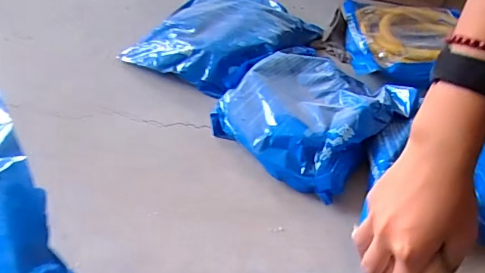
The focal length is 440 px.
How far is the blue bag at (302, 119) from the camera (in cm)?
67.1
